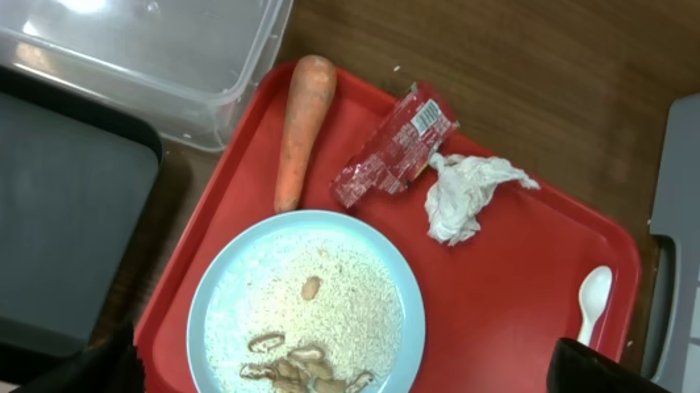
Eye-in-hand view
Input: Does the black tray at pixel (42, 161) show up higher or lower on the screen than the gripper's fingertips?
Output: In the picture, the black tray at pixel (42, 161) appears higher than the gripper's fingertips.
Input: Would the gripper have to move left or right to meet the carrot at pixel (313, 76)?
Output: To reach the carrot at pixel (313, 76), the hand has to go left.
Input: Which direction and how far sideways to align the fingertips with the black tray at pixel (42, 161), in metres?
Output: To line the gripper up with the black tray at pixel (42, 161), it needs to move 0.221 metres to the left.
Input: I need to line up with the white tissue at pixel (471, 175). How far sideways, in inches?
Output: To line the gripper up with the white tissue at pixel (471, 175), it needs to move 4.3 inches to the right.
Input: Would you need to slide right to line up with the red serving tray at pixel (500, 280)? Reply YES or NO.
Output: YES
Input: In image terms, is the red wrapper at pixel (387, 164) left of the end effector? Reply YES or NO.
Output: NO
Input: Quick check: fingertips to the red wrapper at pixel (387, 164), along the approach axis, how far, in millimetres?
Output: Projected onto the approach axis, the distance from the fingertips to the red wrapper at pixel (387, 164) comes to 263 millimetres.
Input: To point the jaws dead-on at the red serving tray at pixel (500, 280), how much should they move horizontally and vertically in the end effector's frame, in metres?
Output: The sideways and vertical offset from the gripper's axis to the red serving tray at pixel (500, 280) is 0.145 metres to the right and 0.161 metres down.
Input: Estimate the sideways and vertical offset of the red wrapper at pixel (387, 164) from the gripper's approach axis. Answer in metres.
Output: To center the red wrapper at pixel (387, 164) on the tool axis, the gripper moves 0.035 metres to the right and 0.050 metres down.
